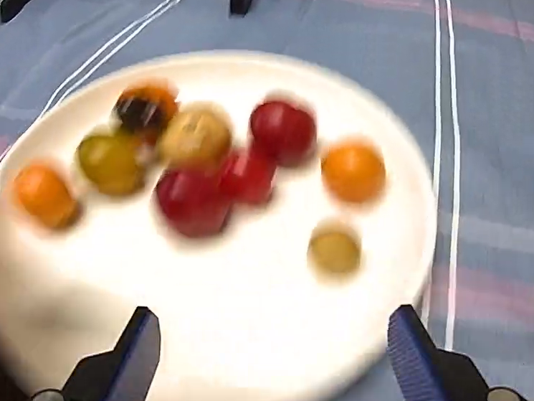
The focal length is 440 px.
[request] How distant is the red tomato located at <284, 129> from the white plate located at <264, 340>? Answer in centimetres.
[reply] 11.7 cm
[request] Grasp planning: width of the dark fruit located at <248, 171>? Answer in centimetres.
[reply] 2.9 cm
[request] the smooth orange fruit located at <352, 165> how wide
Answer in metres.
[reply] 0.034 m
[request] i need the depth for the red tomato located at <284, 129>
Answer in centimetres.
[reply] 24.9 cm
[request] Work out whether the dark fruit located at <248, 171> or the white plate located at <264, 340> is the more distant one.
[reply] the dark fruit
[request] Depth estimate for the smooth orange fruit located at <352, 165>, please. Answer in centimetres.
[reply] 23.1 cm
